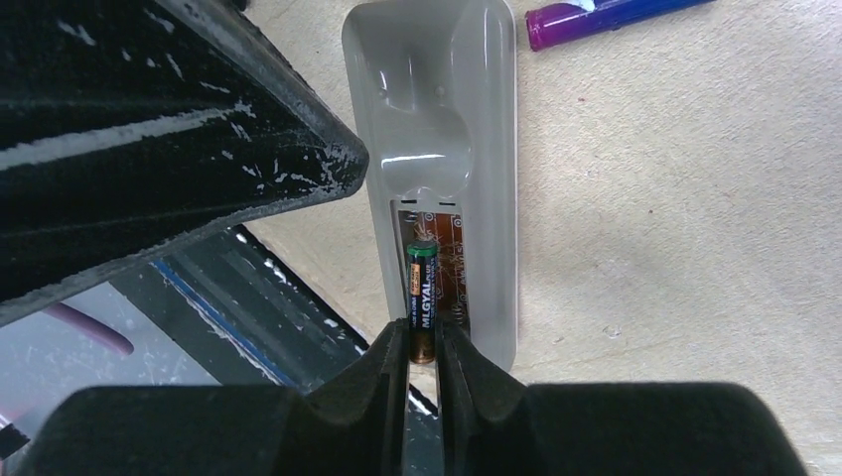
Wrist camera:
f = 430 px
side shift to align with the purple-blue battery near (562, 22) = Right: 1.4 inches
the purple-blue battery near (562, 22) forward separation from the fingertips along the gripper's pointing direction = 1.3 inches
